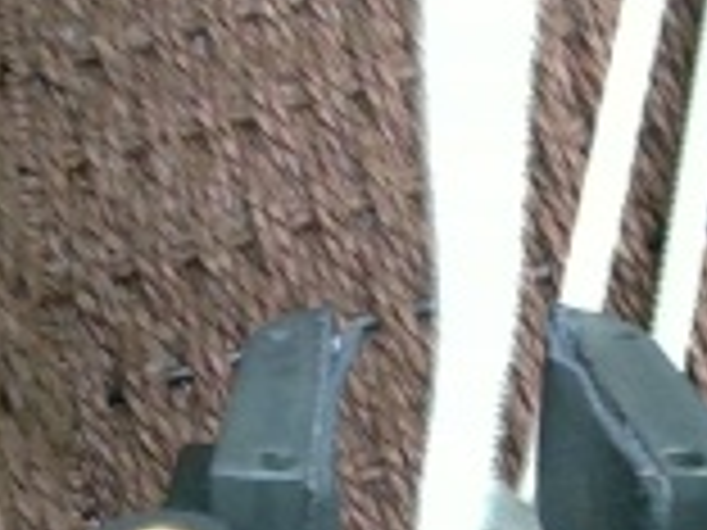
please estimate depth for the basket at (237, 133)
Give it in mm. About 206 mm.
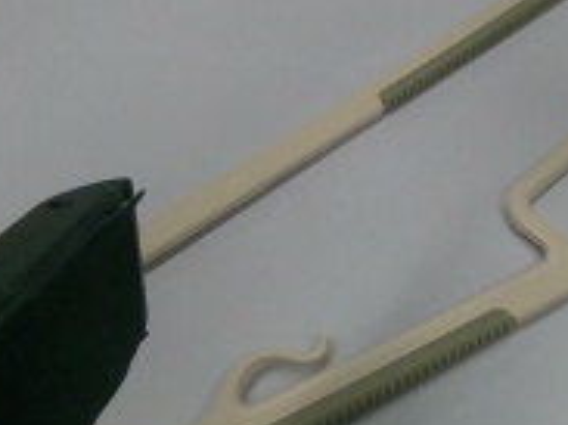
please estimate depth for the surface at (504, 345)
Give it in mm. About 160 mm.
